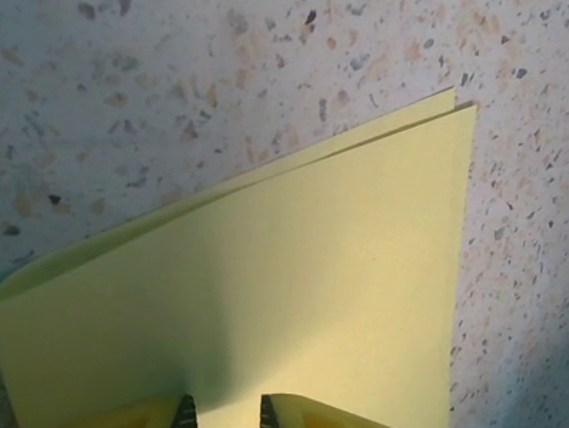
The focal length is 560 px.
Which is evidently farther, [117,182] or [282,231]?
[282,231]

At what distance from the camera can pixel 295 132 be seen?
89 mm

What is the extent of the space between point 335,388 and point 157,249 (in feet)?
0.196

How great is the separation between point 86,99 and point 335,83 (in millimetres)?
42

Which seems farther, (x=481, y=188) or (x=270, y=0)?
(x=481, y=188)

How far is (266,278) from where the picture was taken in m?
0.095

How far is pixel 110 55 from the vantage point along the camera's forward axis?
0.215ft

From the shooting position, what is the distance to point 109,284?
7.5 centimetres

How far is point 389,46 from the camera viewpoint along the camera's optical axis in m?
0.098

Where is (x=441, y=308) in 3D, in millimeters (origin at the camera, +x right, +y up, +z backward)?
(37, -22, -137)

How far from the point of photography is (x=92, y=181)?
0.225 ft

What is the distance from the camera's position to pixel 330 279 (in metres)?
0.107

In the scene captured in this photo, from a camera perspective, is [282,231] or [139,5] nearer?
[139,5]

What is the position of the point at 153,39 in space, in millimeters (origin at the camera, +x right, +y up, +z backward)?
(-17, 22, -69)

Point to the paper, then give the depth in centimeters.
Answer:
(273, 274), 9.6 centimeters

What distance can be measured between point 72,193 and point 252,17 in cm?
3.5

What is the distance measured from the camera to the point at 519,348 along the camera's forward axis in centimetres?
17.6

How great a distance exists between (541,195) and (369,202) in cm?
6.9
